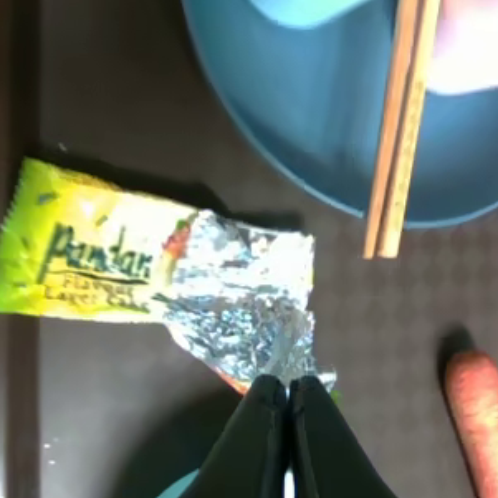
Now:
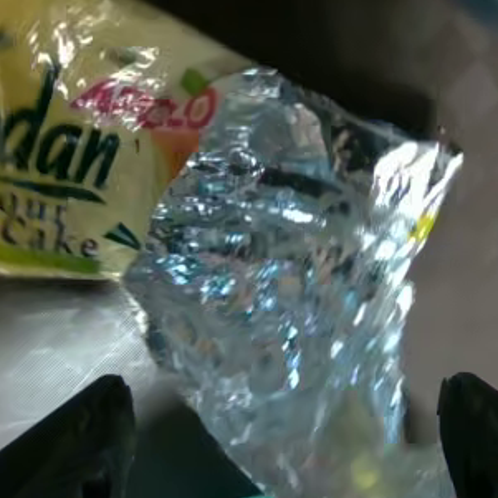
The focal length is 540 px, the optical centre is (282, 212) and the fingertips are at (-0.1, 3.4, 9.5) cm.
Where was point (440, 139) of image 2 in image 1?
[306, 231]
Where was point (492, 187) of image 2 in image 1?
[344, 271]
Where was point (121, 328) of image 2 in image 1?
[167, 346]
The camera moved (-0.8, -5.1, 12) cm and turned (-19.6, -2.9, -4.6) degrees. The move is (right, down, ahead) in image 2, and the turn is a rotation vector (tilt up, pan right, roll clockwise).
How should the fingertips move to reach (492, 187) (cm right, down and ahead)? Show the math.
Match in image 1: (344, 271)
Lens distortion: small
Corrected for the turn = (344, 271) rotated by (19.6, 2.9, 4.6) degrees = (376, 90)
Parallax in x = 376 - 492 = -116 px
Pixels from centre = 376 - 282 = 94 px
Depth = (focal length * move right - pixels from centre * move ahead) / parallax = (540 * (-0.8) - 94 * 12) / (-116) = (-432 - 1128) / (-116) = -1560 / (-116) = 13.4 cm
Right of the camera = (x - centre x) * depth / focal length = (492 - 282) * 13.4 / 540 = 5.2 cm
Down from the camera = (y - centre y) * depth / focal length = (187 - 212) * 13.4 / 540 = -0.6 cm
From the fingertips = (right, down, depth) - fingertips = (5.2, -0.6, 13.4) - (-0.1, 3.4, 9.5) = (5.3, -4.0, 3.9) cm
If I closed now, would that point be between the fingertips? no
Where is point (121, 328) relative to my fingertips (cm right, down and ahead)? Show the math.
Match in image 1: (167, 346)
Lens distortion: small
Corrected for the turn = (167, 346) rotated by (19.6, 2.9, 4.6) degrees = (195, 150)
Parallax in y = 150 - 328 = -178 px
Pixels from centre = 150 - 212 = -62 px
Depth = (focal length * move down - pixels from centre * move ahead) / parallax = (540 * (-5.1) - (-62) * 12) / (-178) = (-2754 - (-744)) / (-178) = -2010 / (-178) = 11.3 cm
Right of the camera = (x - centre x) * depth / focal length = (121 - 282) * 11.3 / 540 = -3.4 cm
Down from the camera = (y - centre y) * depth / focal length = (328 - 212) * 11.3 / 540 = 2.4 cm
From the fingertips = (right, down, depth) - fingertips = (-3.4, 2.4, 11.3) - (-0.1, 3.4, 9.5) = (-3.3, -1.0, 1.8) cm
If I closed now, would that point be between the fingertips? no
